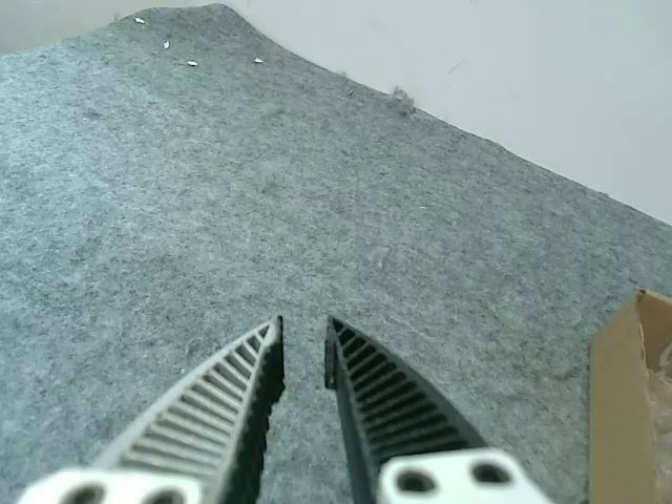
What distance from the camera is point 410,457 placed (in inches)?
3.16

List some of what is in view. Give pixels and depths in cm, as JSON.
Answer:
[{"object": "grey desk", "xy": [209, 189], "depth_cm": 34.3}]

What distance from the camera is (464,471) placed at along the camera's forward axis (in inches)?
2.82

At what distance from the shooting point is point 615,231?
1.325 feet

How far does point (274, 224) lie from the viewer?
0.329 metres

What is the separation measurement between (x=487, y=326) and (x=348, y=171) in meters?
0.169

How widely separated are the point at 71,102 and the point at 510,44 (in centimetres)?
37.6

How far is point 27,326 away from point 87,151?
156mm

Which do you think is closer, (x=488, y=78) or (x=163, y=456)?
(x=163, y=456)

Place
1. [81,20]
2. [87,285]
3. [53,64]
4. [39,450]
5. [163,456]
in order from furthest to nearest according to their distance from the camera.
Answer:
[81,20], [53,64], [87,285], [39,450], [163,456]

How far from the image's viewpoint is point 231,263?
296 millimetres

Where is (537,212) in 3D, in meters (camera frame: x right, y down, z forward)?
(0.171, -0.036, 0.401)

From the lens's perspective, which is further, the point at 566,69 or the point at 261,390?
the point at 566,69

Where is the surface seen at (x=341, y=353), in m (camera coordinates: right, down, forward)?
(0.002, 0.024, 0.114)

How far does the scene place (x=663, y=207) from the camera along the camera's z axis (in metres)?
0.426

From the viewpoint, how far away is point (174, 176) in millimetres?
346

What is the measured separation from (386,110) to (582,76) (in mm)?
175

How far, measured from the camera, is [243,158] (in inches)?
14.90
